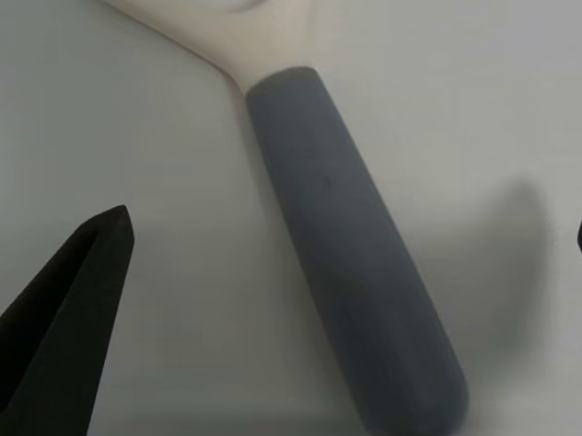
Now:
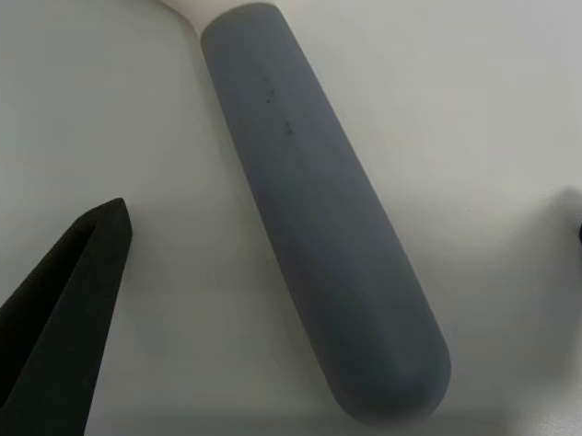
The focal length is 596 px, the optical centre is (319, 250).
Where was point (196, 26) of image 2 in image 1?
[241, 85]
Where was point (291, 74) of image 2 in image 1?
[324, 126]
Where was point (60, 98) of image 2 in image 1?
[111, 144]
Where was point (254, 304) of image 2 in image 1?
[286, 331]
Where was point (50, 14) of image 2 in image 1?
[103, 68]
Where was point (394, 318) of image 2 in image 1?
[417, 344]
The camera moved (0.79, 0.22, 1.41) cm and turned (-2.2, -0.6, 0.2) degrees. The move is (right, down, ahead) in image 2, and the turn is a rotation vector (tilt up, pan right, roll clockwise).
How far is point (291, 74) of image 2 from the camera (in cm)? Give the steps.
In image 1: (324, 126)
Lens distortion: small
Without the rotation = (324, 126) rotated by (2.2, 0.6, -0.2) degrees = (330, 102)
Parallax in x = 330 - 291 = 39 px
Pixels from centre = 330 - 319 = 11 px
Depth = (focal length × move right - pixels from centre × move ahead) / parallax = (596 × 0.79 - 11 × 1.41) / 39 = (470.84 - 15.51) / 39 = 455.33 / 39 = 11.7 cm
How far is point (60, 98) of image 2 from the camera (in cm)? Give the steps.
In image 1: (111, 144)
Lens distortion: small
Without the rotation = (111, 144) rotated by (2.2, 0.6, -0.2) degrees = (116, 121)
Parallax in x = 116 - 60 = 56 px
Pixels from centre = 116 - 319 = -203 px
Depth = (focal length × move right - pixels from centre × move ahead) / parallax = (596 × 0.79 - (-203) × 1.41) / 56 = (470.84 - (-286.23)) / 56 = 757.07 / 56 = 13.5 cm
